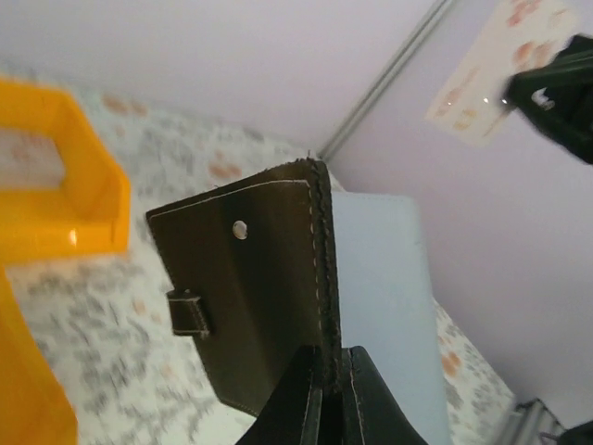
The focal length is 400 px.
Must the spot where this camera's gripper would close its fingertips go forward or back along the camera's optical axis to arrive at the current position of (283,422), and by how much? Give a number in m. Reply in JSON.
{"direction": "back", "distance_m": 0.036}

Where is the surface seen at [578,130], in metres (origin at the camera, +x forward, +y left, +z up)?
(0.234, -0.175, 0.057)

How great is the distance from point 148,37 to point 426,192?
0.62 m

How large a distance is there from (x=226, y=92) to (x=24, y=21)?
0.32m

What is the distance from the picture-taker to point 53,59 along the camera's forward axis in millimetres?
564

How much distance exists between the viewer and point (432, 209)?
34.58 inches

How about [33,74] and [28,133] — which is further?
[33,74]

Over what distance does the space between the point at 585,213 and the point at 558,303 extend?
17.5 cm

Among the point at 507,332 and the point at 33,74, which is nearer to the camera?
the point at 33,74

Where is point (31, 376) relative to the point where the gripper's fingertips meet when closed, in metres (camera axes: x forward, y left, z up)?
(0.133, 0.153, -0.050)

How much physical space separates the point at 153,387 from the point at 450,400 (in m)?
0.44

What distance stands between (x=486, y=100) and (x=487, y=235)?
2.132ft

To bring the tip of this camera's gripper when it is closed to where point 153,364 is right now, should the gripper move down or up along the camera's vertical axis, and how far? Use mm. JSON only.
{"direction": "down", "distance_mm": 88}

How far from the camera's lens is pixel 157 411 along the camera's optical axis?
0.33 meters

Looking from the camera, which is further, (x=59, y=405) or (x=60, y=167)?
(x=60, y=167)

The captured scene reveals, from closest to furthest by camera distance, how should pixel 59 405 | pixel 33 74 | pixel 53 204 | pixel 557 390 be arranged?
pixel 59 405
pixel 53 204
pixel 33 74
pixel 557 390

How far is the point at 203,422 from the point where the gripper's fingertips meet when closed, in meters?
0.29

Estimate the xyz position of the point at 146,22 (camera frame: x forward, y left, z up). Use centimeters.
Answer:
(58.9, 21.5, 28.8)

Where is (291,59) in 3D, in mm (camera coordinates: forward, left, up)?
(778, 9, 315)

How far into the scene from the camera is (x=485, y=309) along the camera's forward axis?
0.80m

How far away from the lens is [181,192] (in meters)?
0.56

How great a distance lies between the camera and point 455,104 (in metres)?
0.23

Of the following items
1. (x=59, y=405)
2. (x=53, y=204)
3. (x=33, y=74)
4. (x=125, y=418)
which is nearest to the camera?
(x=59, y=405)

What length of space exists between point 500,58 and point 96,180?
0.36m

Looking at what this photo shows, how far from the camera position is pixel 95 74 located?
1.995ft

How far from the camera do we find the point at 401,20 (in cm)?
85.1

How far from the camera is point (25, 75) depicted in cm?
54.2
